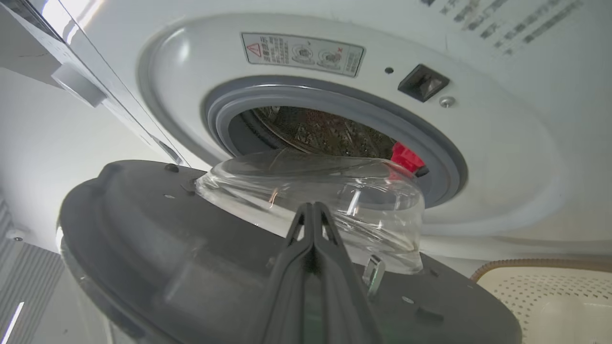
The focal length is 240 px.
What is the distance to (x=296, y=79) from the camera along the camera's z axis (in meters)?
0.161

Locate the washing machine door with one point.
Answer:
(144, 249)

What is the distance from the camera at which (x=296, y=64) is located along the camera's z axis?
0.478 feet

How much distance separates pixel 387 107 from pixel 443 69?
46mm

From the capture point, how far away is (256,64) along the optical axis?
0.517 ft

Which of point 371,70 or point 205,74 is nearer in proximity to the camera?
point 371,70

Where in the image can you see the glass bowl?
(334, 191)

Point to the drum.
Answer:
(325, 131)

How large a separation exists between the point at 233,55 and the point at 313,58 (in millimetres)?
57

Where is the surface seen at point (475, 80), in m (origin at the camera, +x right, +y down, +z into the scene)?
(0.085, -0.045, 0.114)

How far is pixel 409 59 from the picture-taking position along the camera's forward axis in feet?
0.377

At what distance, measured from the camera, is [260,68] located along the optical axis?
0.527 ft

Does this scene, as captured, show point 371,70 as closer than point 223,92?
Yes

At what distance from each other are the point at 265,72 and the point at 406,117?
102mm

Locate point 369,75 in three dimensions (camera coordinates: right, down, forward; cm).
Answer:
(3.8, -5.6, 13.5)

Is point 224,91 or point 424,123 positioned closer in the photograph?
point 424,123

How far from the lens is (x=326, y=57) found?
0.434 ft

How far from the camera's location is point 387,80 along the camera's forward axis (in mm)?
134

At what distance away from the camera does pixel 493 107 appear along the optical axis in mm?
126

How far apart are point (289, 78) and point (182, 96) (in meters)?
0.135
